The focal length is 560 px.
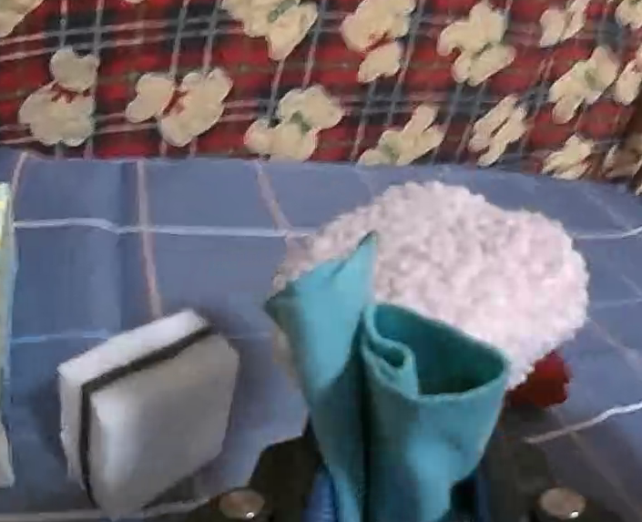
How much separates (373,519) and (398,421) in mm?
29

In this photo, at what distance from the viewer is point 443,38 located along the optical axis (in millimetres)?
436

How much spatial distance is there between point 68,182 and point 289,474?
32.0 cm

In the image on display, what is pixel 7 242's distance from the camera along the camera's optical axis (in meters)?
0.227

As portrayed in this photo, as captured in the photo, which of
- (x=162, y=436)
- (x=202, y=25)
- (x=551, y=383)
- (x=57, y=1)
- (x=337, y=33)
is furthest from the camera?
(x=337, y=33)

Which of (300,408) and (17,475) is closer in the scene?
(17,475)

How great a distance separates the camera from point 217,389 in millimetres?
175

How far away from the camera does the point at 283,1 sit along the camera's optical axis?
0.376m

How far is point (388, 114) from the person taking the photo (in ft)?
1.537

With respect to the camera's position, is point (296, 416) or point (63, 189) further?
point (63, 189)

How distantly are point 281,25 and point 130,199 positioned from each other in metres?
0.167

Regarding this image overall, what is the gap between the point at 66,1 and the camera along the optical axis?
0.310 m

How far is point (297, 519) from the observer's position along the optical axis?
0.078m

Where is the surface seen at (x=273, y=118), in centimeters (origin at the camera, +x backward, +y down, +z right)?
(-43.6, -11.3, -4.0)

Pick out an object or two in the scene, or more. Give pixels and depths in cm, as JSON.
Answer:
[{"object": "folded teal cloth", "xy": [409, 410], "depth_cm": 8.1}, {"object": "fluffy pink puff", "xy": [481, 272], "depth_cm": 13.3}, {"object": "white sponge", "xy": [149, 410], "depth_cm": 15.3}]

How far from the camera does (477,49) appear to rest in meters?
0.451

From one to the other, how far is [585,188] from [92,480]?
57.1cm

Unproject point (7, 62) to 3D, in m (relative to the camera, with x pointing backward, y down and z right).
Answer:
(-0.320, -0.132, -0.218)
